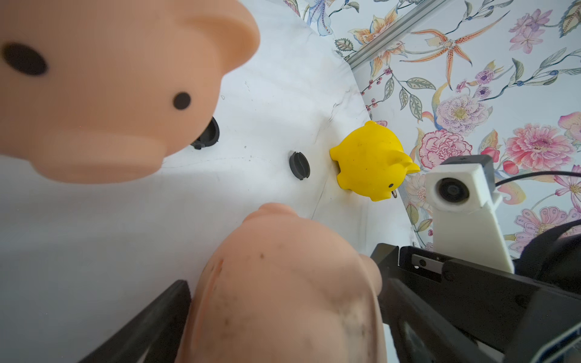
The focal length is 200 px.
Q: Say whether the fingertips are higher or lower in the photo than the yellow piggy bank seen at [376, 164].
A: lower
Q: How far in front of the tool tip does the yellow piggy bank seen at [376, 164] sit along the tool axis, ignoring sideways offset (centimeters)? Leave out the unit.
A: 21.0
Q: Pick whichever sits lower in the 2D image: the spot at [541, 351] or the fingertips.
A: the spot at [541, 351]
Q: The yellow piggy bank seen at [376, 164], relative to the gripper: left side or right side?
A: right
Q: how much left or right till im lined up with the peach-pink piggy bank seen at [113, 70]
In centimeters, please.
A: 5.1 left
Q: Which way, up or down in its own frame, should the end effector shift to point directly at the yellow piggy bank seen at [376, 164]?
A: down
